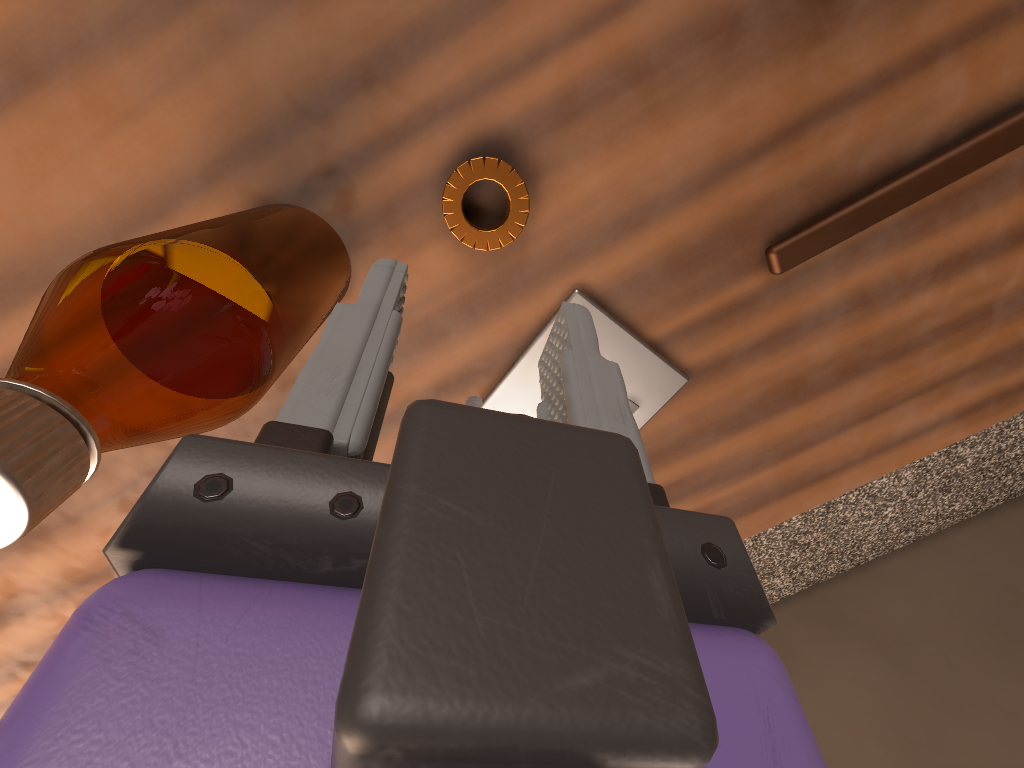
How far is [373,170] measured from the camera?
265 millimetres

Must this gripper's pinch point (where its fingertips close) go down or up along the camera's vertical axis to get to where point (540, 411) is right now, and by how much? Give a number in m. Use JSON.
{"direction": "down", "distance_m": 0.032}

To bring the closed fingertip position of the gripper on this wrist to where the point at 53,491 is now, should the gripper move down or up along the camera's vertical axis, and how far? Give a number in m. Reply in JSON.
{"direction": "down", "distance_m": 0.046}

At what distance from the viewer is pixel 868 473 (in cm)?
41.8

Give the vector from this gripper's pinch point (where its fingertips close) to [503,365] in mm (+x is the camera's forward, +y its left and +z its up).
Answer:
(174, -5, -10)

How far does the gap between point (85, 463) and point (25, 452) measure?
0.048 feet

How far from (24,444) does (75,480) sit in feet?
0.051

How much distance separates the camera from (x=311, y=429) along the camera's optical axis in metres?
0.084

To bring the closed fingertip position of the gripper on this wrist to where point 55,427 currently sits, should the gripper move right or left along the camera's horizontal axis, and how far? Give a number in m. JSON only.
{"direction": "left", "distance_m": 0.089}

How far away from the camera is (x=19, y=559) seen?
36.3 cm

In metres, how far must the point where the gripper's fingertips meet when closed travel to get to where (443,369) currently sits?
0.175

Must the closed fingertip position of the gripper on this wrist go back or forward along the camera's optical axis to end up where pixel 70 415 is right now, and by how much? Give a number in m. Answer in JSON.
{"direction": "back", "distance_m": 0.052}

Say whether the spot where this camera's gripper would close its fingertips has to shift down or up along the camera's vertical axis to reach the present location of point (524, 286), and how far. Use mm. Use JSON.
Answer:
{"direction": "up", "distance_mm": 43}

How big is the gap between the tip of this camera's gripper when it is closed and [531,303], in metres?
0.161

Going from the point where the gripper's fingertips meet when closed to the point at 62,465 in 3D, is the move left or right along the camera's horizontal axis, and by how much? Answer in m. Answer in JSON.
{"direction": "left", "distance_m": 0.087}

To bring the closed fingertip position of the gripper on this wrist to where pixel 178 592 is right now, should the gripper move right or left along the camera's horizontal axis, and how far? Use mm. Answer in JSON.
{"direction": "left", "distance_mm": 27}

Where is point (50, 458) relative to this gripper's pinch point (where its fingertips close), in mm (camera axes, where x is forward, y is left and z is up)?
(-60, 87, -39)

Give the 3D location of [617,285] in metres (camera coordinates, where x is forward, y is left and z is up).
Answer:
(0.312, -0.073, 0.068)

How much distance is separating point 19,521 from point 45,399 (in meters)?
0.027

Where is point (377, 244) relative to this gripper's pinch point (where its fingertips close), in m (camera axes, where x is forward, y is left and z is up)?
(0.128, 0.073, 0.064)
